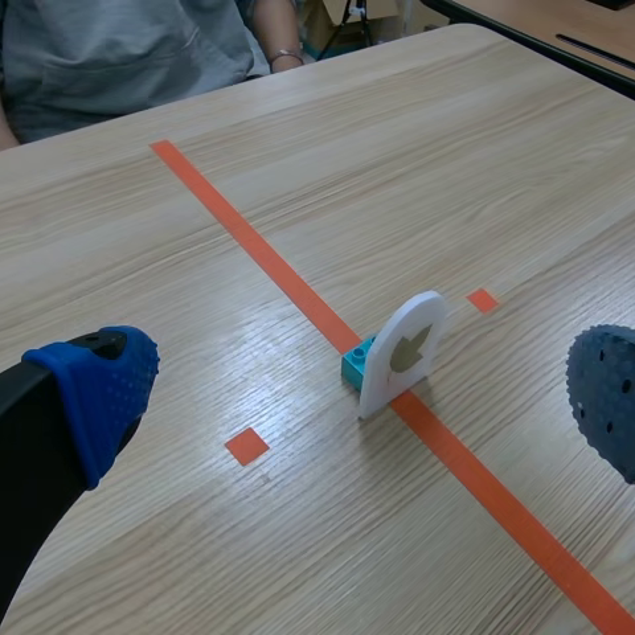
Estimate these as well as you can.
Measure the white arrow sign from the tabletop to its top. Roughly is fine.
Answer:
8 cm.
